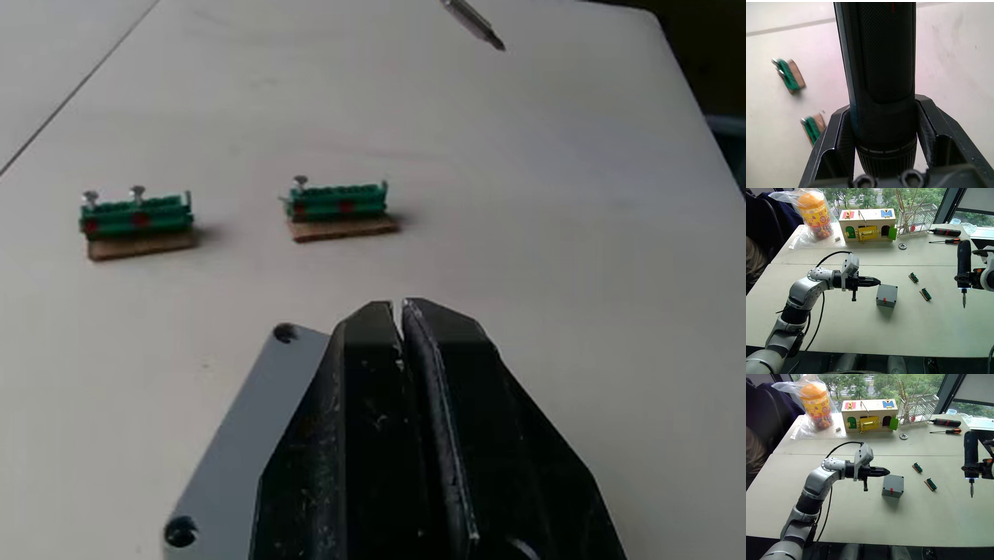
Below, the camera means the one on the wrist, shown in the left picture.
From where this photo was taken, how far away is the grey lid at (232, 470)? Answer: I'd estimate 17.1 centimeters.
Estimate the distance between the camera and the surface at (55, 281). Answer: It's 28.3 centimeters away.
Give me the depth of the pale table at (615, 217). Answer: I'd say 36.4 centimeters.
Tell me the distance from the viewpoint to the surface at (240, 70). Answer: Around 43.1 centimeters.
